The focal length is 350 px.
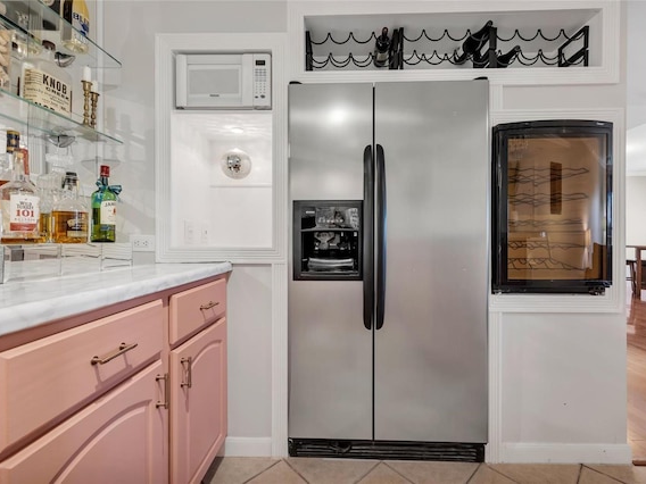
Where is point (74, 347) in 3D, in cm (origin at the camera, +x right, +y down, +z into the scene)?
(-55, 23, 79)

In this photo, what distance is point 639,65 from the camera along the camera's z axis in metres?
2.85

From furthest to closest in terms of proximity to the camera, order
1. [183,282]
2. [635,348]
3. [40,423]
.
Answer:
[635,348]
[183,282]
[40,423]

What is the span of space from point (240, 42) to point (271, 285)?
1.27 metres

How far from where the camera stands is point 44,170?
4.98ft

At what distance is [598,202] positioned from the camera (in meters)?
1.68

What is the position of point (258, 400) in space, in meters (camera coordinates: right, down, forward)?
(-0.33, 0.83, 1.81)

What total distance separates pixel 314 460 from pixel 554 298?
1468 mm

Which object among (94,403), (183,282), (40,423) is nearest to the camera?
(40,423)

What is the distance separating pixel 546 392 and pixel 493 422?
31 cm

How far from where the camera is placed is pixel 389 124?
66.2 inches

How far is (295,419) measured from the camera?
5.72 ft

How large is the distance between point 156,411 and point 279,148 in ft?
4.16

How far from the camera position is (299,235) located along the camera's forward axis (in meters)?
1.73

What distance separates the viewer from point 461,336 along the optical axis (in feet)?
5.48

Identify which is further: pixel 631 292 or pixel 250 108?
pixel 631 292

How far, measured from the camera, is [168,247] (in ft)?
5.98

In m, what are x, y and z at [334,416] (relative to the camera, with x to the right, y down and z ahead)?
(0.06, 0.87, 1.72)

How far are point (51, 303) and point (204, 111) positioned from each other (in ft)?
4.52

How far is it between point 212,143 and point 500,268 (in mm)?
1868

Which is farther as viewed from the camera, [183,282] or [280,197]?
[280,197]

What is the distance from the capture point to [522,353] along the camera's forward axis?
1.72 m

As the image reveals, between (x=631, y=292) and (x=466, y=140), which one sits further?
(x=631, y=292)
